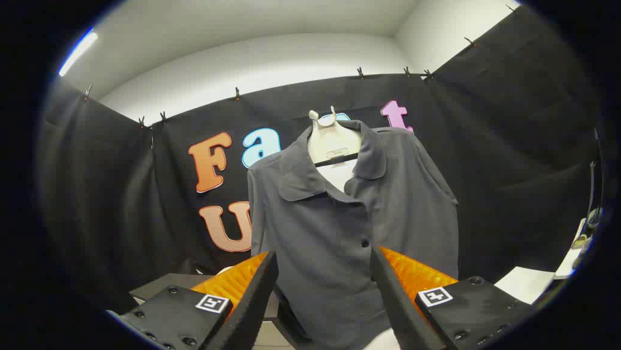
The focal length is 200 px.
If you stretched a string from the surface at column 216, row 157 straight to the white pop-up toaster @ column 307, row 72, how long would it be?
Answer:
not in view
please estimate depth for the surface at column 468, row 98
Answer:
93.6 cm
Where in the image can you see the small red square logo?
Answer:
no small red square logo in view
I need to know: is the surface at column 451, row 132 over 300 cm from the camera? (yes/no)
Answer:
no
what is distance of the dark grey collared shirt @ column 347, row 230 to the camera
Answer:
37.4 cm
